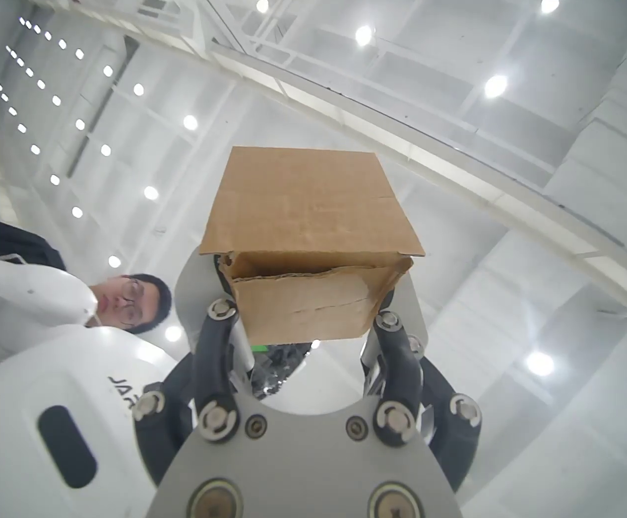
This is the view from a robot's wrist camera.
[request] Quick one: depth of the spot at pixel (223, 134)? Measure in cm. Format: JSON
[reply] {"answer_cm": 706.7}
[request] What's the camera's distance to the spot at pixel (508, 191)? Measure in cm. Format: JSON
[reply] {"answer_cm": 373.1}
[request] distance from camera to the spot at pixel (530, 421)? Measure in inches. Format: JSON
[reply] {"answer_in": 191.0}
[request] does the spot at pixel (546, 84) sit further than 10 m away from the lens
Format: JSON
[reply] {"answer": false}
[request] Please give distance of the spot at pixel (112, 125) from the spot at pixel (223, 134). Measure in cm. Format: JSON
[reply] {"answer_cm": 415.8}
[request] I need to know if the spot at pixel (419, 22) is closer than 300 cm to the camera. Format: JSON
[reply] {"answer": false}
